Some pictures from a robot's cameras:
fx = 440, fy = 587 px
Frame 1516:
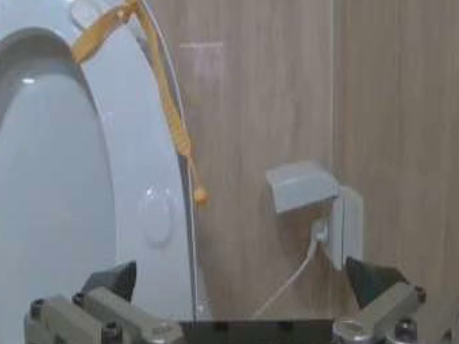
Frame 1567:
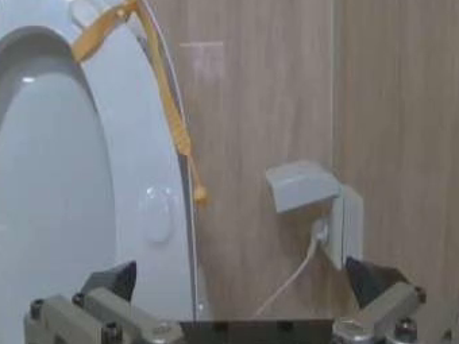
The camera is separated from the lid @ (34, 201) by 454 millimetres.
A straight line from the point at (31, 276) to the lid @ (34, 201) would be 57 millimetres long.
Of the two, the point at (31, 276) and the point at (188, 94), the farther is the point at (188, 94).
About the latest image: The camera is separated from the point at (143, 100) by 439 millimetres.
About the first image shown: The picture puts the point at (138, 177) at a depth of 430 millimetres.
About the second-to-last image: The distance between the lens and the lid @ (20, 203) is 453 millimetres.
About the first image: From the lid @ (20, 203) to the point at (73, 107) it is 92 millimetres.
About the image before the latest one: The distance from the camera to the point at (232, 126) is 745 millimetres.
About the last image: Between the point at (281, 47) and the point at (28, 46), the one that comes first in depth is the point at (28, 46).
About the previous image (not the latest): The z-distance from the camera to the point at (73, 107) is 456 millimetres.
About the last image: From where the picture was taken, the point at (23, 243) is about 453 millimetres away.
